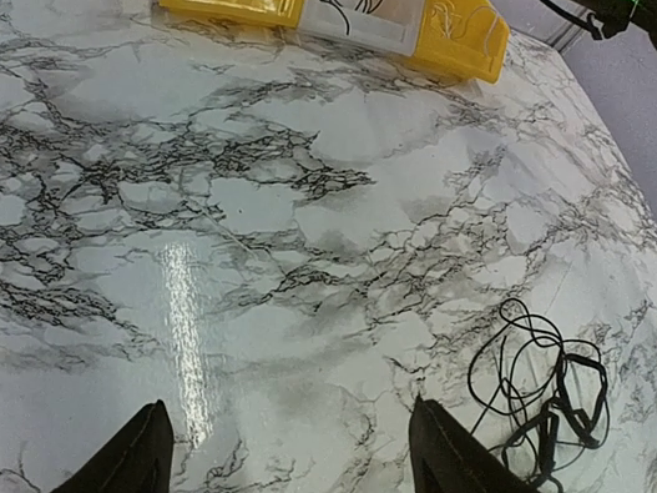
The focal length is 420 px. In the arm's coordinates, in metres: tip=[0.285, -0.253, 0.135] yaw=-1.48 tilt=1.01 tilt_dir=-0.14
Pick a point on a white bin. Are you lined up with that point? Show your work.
White bin: pixel (388, 29)
Going straight down, the gripper lands at: (210, 428)
Offset right in the image ≈ 0.132 m
Offset up in the image ≈ 0.327 m
Image right, in the arm's axes = (cos(yaw), sin(yaw)) = (cos(-1.48), sin(-1.48)) = (0.091, -0.996)
Image up, in the arm's axes = (-sin(yaw), cos(yaw)) = (0.996, 0.091)
Move = offset right · image right + offset up · image up = 0.132 · (0.091, -0.996) + 0.327 · (0.996, 0.091) = (0.338, -0.102) m
Target = tip + move = (0.285, -0.253) + (0.338, -0.102) = (0.623, -0.355) m
Length of the move = √(0.338² + (-0.102)²) = 0.353 m
Lined up (within 0.02 m)? 0.353 ≥ 0.02, so no
